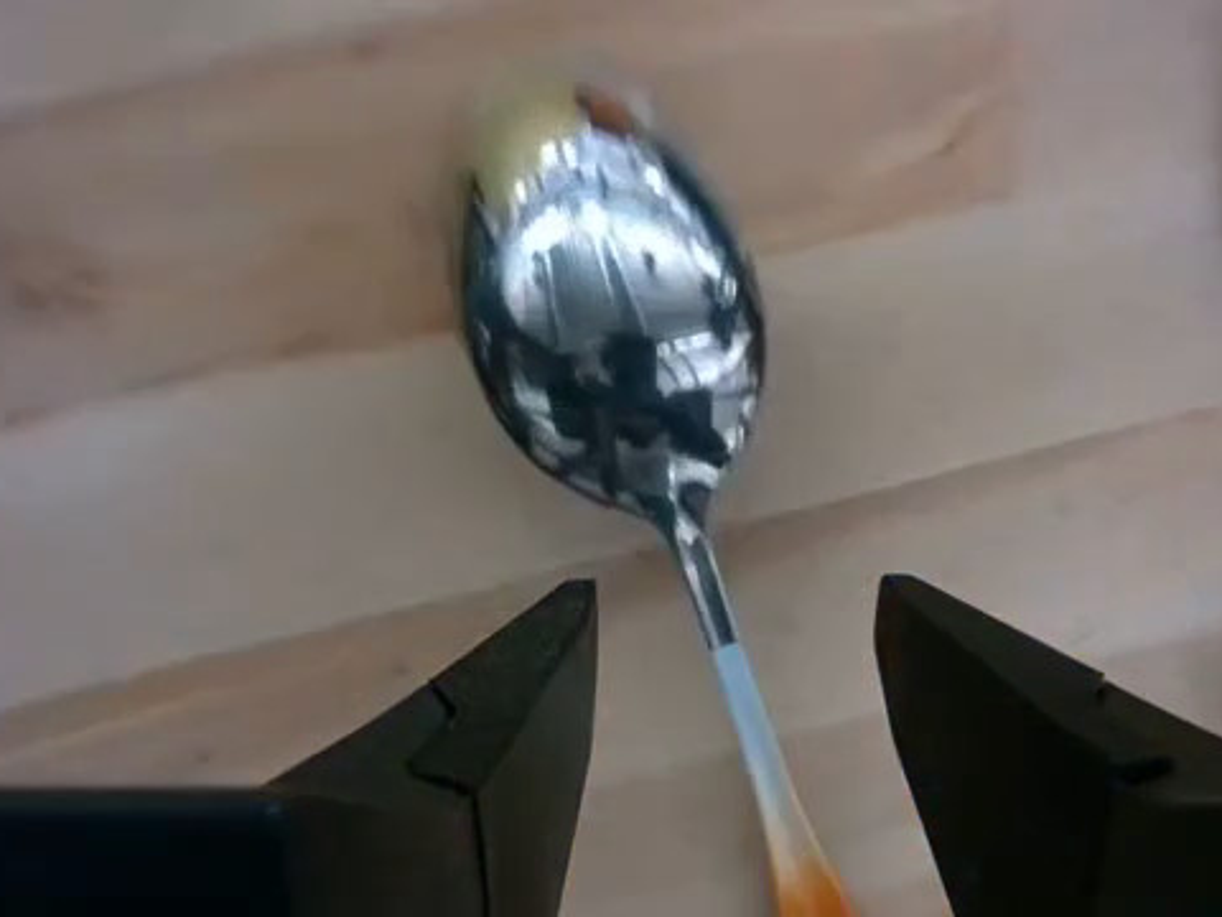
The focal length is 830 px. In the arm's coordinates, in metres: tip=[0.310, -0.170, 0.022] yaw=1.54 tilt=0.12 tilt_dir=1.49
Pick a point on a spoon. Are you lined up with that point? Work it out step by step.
Spoon: at (614, 327)
Spot straight below the gripper: (715, 547)
Offset right in the image ≈ -0.015 m
Offset up in the image ≈ 0.034 m
Image right, in the arm's axes = (cos(yaw), sin(yaw)) = (cos(1.54), sin(1.54)) = (0.031, 1.000)
Image up, in the arm's axes = (-sin(yaw), cos(yaw)) = (-1.000, 0.031)
Move = offset right × image right + offset up × image up = -0.015 × (0.031, 1.000) + 0.034 × (-1.000, 0.031) = (-0.034, -0.014) m
New position = tip + move = (0.310, -0.170) + (-0.034, -0.014) = (0.276, -0.184) m
Length of the move = √((-0.034)² + (-0.014)²) = 0.037 m
Lined up (within 0.02 m)? 0.037 ≥ 0.02, so no
